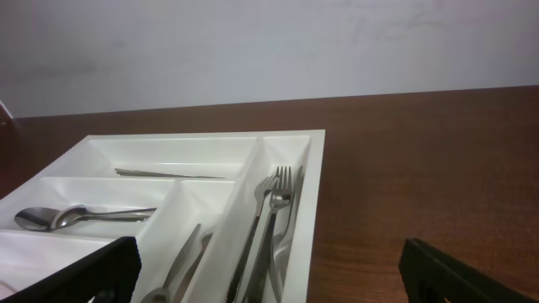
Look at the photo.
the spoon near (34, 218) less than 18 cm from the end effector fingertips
No
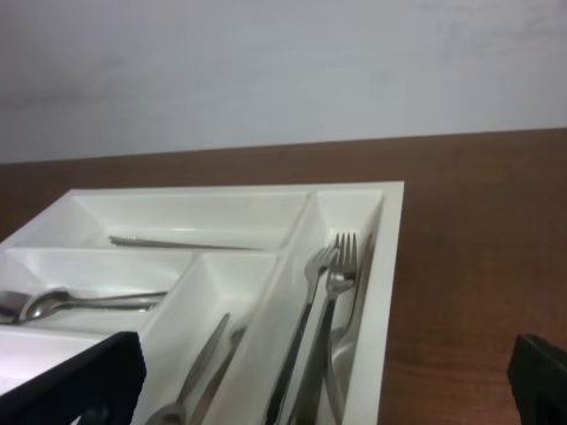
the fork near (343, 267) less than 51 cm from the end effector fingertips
Yes
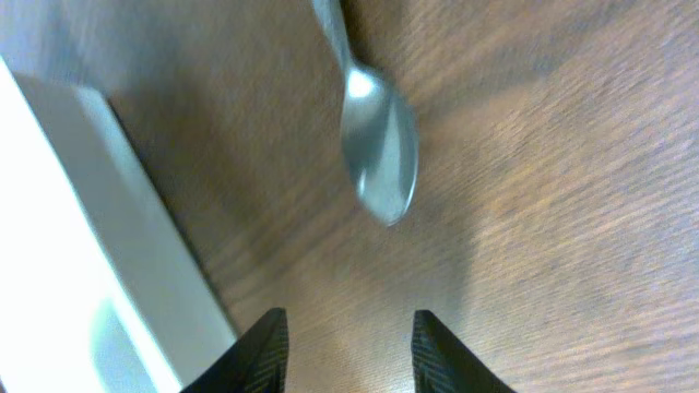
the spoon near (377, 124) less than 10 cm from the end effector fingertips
Yes
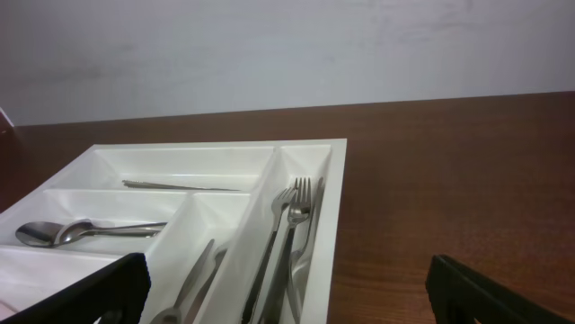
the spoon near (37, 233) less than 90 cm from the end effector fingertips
Yes
